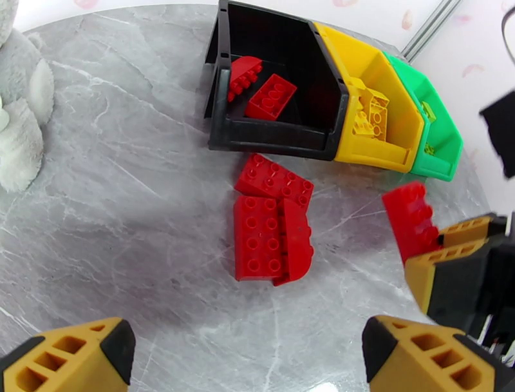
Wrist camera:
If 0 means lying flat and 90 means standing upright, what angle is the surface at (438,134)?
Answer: approximately 86 degrees
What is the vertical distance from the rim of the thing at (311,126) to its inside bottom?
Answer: approximately 7.5 centimetres
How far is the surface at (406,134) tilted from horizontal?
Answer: approximately 87 degrees
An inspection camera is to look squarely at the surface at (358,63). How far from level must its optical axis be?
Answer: approximately 4 degrees
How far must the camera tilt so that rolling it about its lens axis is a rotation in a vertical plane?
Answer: approximately 59 degrees
